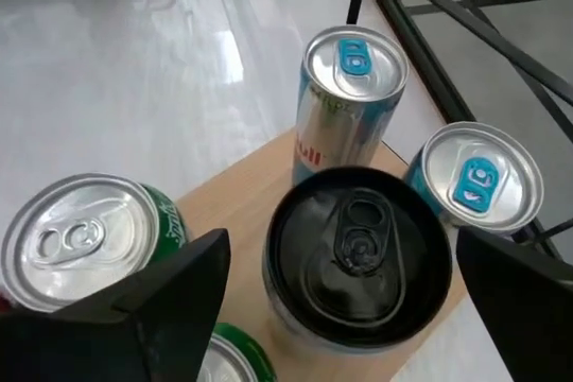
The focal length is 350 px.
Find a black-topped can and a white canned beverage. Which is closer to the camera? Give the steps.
Black-topped can: at (358, 256), depth ≈ 10.5 cm
White canned beverage: at (473, 174), depth ≈ 14.8 cm
Comparison: 10.5 < 14.8
Closer to the camera: black-topped can
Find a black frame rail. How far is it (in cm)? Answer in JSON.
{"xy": [541, 80], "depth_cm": 18.3}
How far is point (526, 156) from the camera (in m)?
0.155
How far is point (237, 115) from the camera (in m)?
0.367
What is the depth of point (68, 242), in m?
0.129
